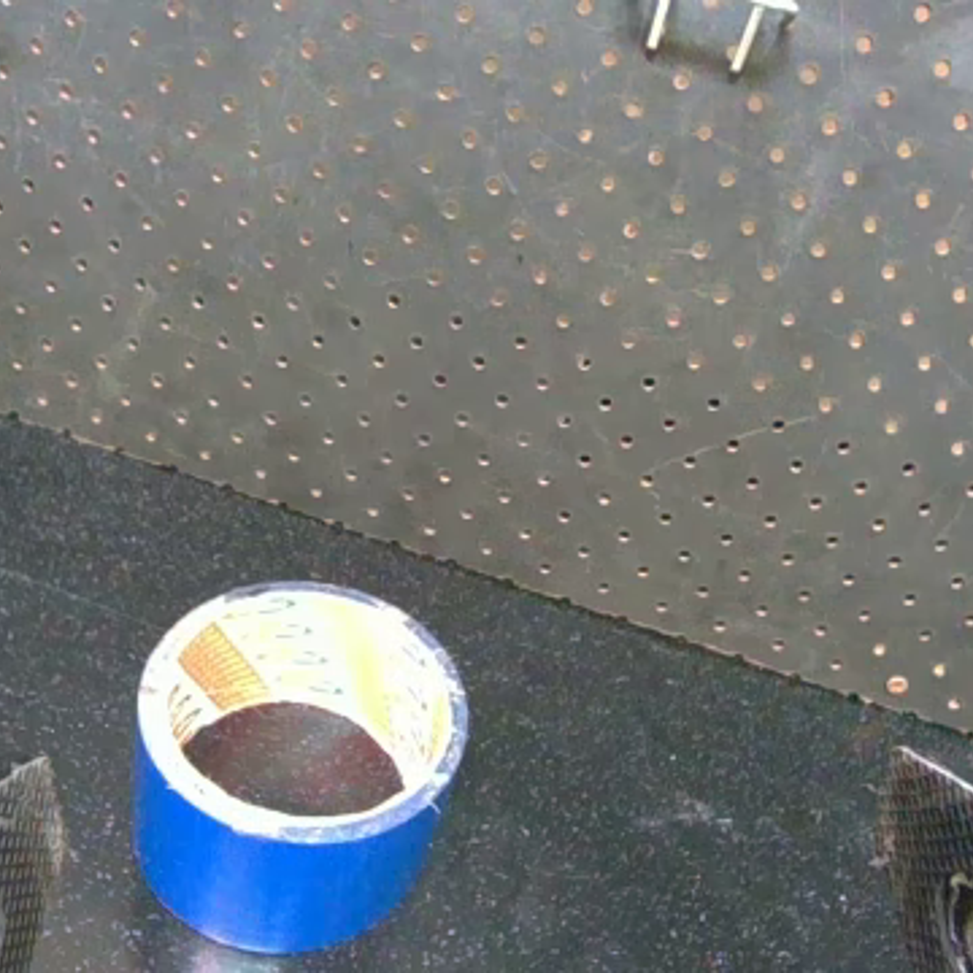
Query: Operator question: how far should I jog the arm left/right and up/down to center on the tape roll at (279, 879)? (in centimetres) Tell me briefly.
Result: Slide 4.8cm left and 10.9cm down.
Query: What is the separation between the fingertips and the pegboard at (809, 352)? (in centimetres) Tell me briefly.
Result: Something like 26.5cm.
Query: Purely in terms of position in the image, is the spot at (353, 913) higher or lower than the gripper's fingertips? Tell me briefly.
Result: The spot at (353, 913) is lower in the image.
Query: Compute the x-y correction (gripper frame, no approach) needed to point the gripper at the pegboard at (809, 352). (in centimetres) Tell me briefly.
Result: Go 11.8cm right and 3.2cm down.
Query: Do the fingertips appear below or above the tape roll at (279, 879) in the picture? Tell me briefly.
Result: The fingertips appear above the tape roll at (279, 879) in the picture.
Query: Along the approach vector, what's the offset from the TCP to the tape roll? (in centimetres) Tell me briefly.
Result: Approximately 6.9cm.
